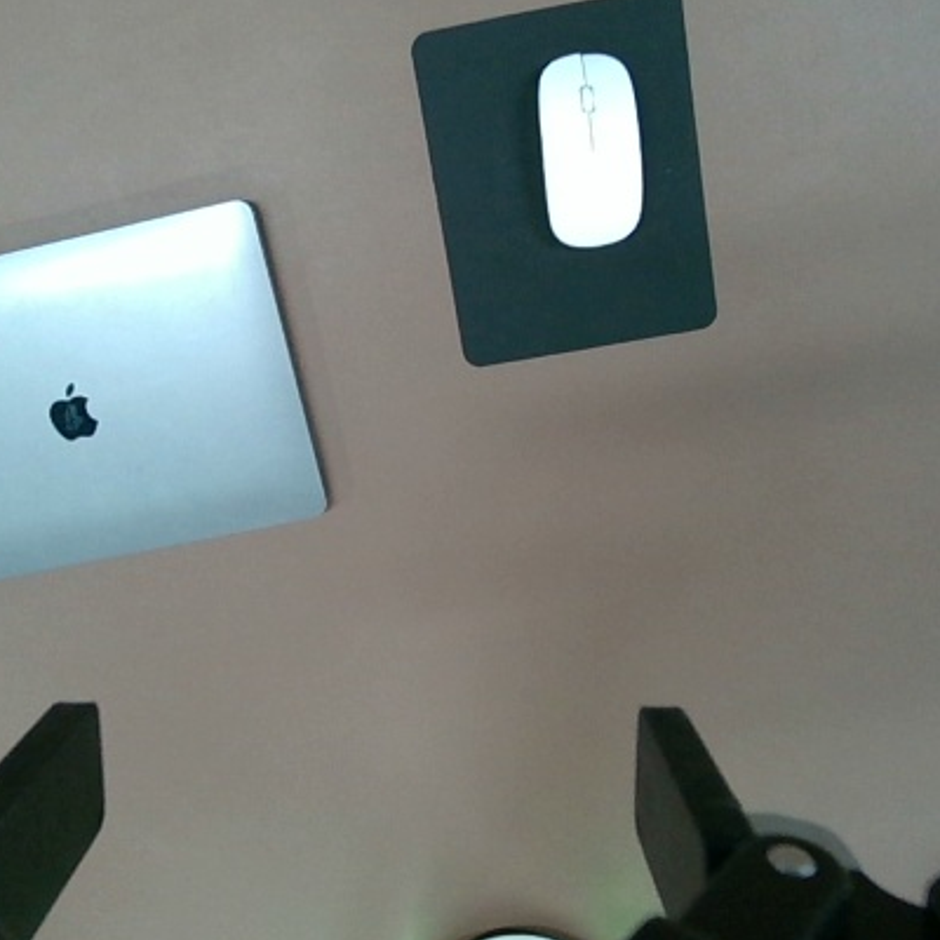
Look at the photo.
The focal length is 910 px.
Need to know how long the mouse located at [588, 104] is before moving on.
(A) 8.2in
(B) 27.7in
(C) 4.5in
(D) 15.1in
C
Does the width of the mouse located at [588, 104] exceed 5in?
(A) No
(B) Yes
A
